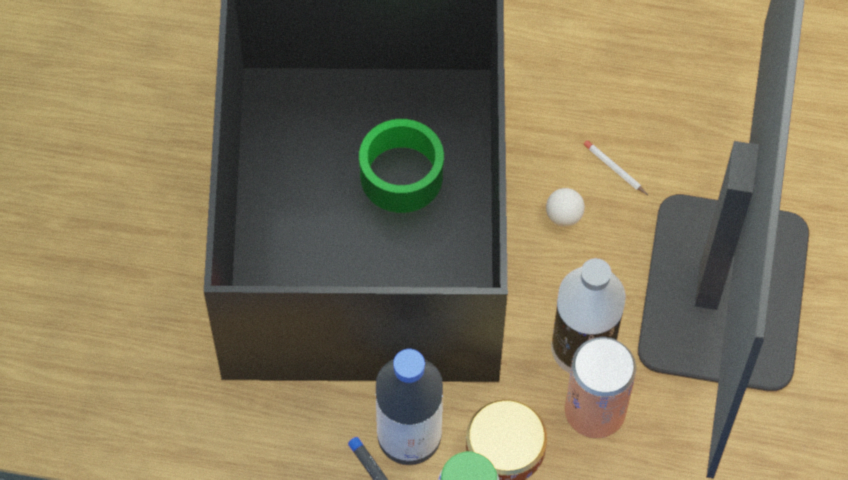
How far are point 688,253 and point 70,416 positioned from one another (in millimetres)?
698

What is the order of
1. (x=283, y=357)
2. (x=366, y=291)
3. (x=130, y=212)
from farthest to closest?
(x=130, y=212) > (x=283, y=357) > (x=366, y=291)

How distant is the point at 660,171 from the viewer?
7.831ft

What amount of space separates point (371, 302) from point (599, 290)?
23.3cm

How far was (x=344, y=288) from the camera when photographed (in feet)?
6.803

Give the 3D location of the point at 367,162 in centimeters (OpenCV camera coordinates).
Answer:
(-6.3, -8.6, 233.2)

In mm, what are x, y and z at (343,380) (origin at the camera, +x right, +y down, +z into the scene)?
(-87, 151, 2265)

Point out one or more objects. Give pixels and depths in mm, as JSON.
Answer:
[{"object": "can", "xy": [600, 387], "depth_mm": 2133}]

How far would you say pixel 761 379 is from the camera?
2.260 metres

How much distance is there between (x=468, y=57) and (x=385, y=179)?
17.6cm

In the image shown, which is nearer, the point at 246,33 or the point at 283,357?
the point at 283,357

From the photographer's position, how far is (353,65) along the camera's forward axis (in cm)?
243.7

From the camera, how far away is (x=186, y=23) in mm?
2475

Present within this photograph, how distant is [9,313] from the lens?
7.552 feet

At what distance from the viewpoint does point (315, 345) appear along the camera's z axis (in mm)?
2184

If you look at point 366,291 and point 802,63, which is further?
point 802,63

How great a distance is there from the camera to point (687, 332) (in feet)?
7.495

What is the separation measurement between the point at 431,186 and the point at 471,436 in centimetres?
29.8
